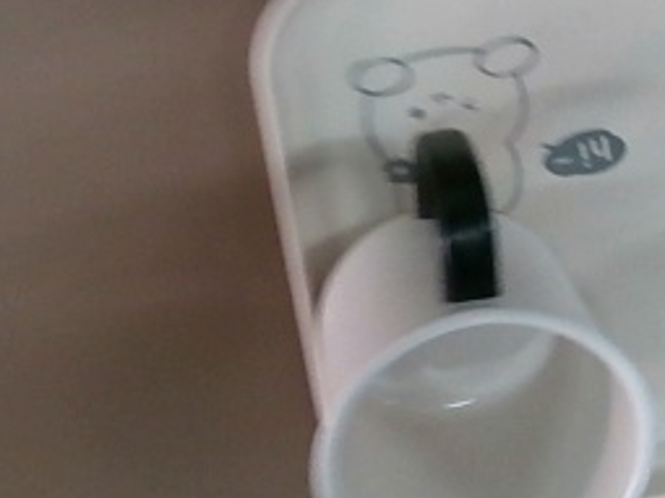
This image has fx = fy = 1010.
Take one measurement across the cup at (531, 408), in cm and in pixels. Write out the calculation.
Actual size ~ 9.6 cm
Endpoints: (319, 408), (650, 408)
Apparent size = 650 - 319 = 331 px
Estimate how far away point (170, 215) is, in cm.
33.9
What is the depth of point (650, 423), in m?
0.294
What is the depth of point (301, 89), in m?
0.327
